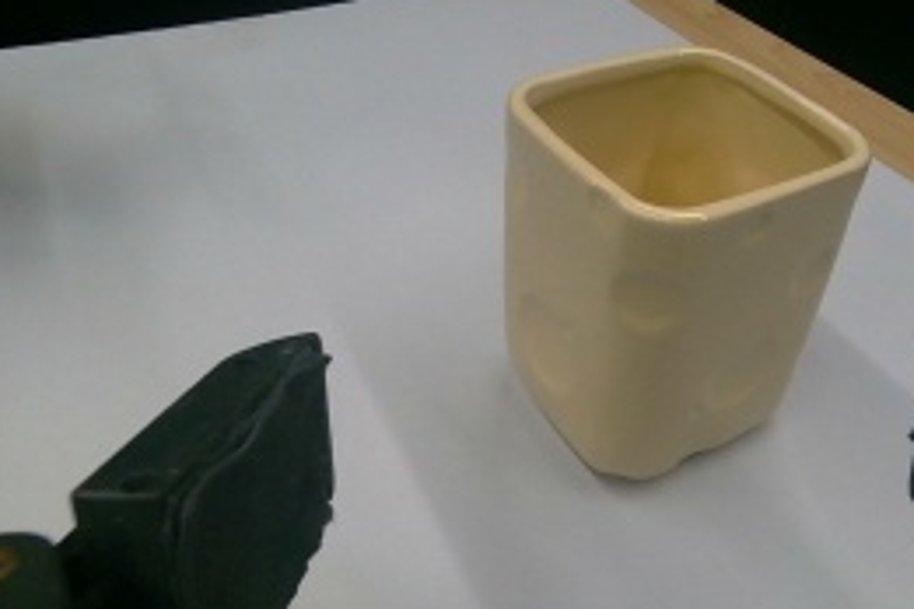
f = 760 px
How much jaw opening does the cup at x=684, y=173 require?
roughly 0.096 m
